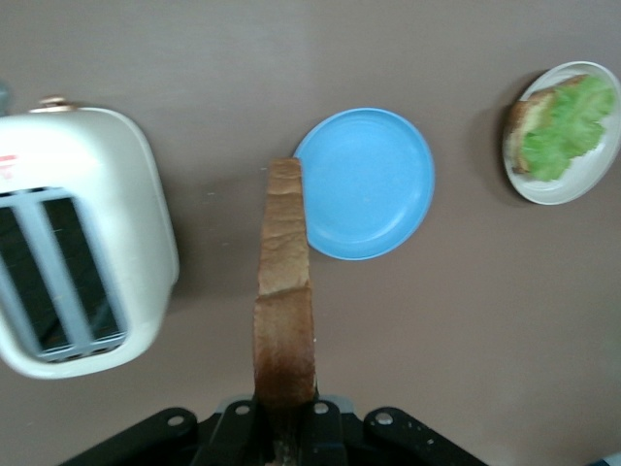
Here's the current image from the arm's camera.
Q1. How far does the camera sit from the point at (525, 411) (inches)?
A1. 29.6

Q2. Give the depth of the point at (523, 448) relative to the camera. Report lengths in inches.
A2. 31.1

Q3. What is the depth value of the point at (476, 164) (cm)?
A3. 54.5

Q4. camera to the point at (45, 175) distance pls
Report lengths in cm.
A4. 27.4

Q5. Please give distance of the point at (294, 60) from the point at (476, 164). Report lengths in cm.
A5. 29.8

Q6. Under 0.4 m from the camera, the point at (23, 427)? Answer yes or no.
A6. no

